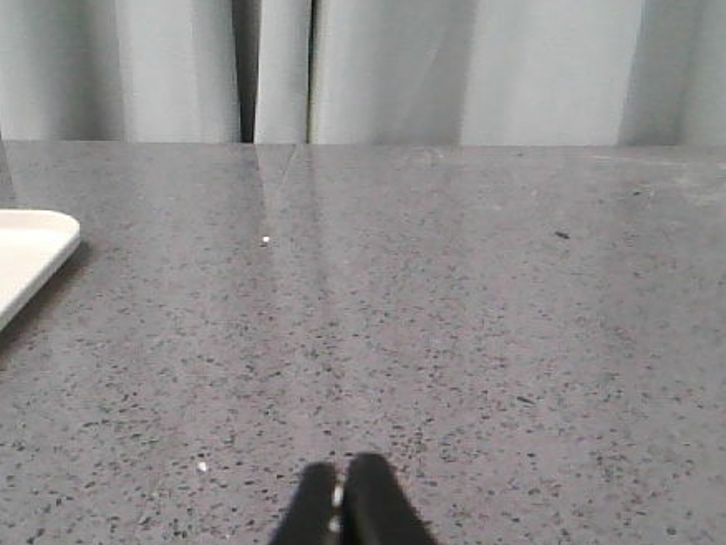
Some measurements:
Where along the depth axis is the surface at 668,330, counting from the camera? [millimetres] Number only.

350

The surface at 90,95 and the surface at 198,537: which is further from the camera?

surface at 90,95

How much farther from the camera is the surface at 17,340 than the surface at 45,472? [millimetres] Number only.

80

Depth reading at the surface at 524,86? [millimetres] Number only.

641

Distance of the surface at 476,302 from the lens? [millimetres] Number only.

374

